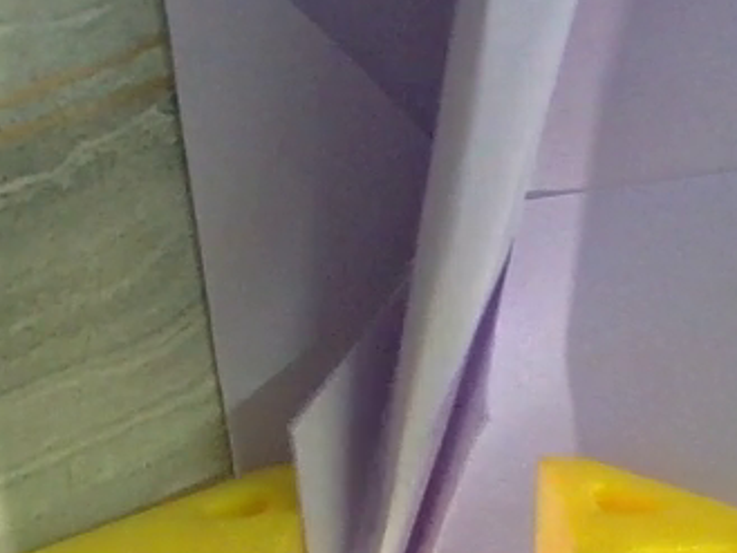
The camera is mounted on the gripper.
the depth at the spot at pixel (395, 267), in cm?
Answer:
~8.6 centimeters
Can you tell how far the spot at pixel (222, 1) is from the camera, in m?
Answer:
~0.071 meters
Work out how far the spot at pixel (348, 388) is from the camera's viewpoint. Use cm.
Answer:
~8.1 centimeters
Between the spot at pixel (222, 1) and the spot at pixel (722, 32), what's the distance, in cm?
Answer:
~4.3 centimeters
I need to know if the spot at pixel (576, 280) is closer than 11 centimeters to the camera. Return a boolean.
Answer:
true
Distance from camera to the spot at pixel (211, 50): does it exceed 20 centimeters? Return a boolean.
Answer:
false
